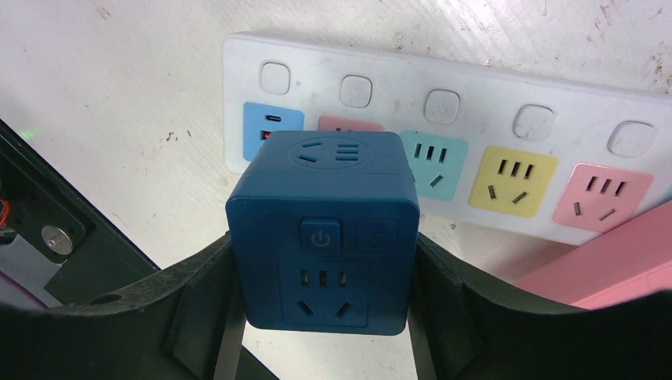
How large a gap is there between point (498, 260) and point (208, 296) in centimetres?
19.5

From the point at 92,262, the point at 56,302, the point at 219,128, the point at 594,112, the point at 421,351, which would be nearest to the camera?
the point at 421,351

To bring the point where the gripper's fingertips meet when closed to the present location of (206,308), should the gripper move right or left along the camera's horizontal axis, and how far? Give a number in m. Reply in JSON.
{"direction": "left", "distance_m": 0.030}

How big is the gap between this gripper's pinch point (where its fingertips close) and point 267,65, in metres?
0.089

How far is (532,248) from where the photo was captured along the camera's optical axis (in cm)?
21.5

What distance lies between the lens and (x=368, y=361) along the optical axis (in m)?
0.290

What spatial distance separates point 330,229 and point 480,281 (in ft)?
0.139

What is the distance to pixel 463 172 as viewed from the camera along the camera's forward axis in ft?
0.569

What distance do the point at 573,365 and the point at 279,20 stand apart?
0.197 m

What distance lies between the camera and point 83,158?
264 millimetres

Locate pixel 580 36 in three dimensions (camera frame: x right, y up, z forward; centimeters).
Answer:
(11.9, 7.4, 16.4)

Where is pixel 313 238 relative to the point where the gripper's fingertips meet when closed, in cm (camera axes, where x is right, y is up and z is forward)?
(-0.3, 0.3, -4.6)

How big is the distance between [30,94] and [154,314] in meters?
0.282

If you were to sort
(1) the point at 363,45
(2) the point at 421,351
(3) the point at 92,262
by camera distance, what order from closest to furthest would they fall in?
(2) the point at 421,351, (1) the point at 363,45, (3) the point at 92,262

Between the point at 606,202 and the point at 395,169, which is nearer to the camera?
the point at 395,169

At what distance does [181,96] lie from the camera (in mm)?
223

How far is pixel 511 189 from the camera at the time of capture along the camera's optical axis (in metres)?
0.172

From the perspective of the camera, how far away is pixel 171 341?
0.227 feet

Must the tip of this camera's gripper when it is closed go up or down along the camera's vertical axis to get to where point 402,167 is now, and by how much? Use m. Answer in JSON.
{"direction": "up", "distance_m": 0.026}

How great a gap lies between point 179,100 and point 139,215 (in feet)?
0.362

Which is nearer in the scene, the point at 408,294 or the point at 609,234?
the point at 408,294

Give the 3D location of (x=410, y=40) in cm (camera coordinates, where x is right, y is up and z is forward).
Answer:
(4.1, 7.9, 18.1)

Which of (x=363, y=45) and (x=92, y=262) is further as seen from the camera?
(x=92, y=262)

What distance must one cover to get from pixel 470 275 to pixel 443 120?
9.5 centimetres

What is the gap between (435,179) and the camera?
0.178 metres

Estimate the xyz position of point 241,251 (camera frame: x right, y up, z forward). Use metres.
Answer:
(-0.029, -0.020, 0.109)

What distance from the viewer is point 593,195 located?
164 mm
